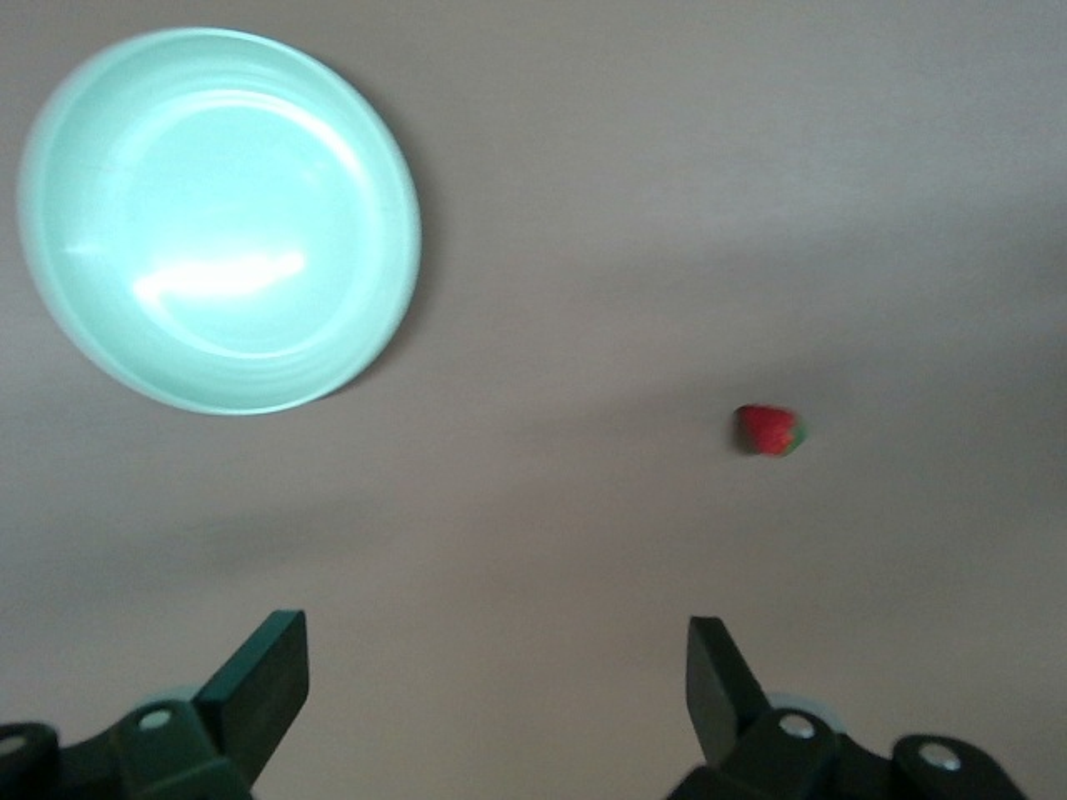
For someone standing in front of the camera and facing it, is the plate seen at (x=220, y=207) to their left or right?
Right.
Which image half, left or right, should the arm drop a lid in so it is on the other side from the part of the plate seen at (x=220, y=207)?
Right.
